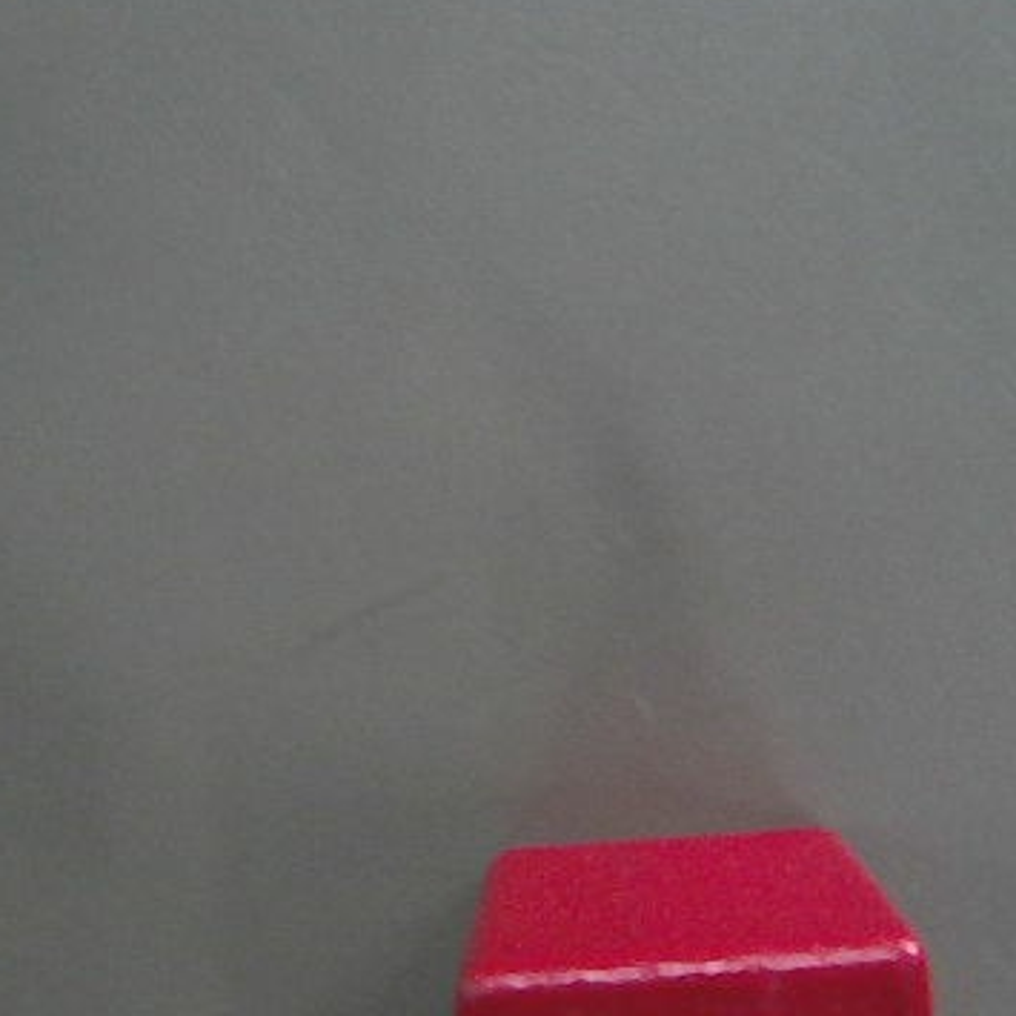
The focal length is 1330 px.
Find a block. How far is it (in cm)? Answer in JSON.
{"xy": [774, 922], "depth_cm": 14.8}
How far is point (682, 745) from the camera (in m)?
0.19
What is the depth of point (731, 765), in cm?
18.8
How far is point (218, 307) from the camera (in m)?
0.19
